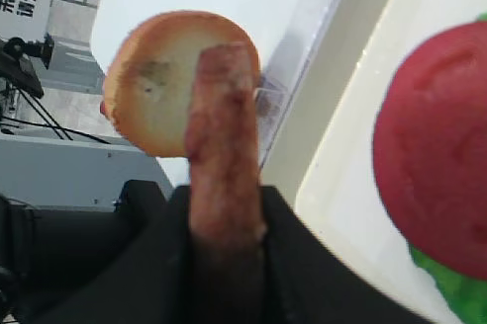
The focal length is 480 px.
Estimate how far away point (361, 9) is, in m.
0.243
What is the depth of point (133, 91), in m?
0.275
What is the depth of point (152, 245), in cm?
8.8
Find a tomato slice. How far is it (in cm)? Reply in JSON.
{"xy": [457, 132], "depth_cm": 16.3}
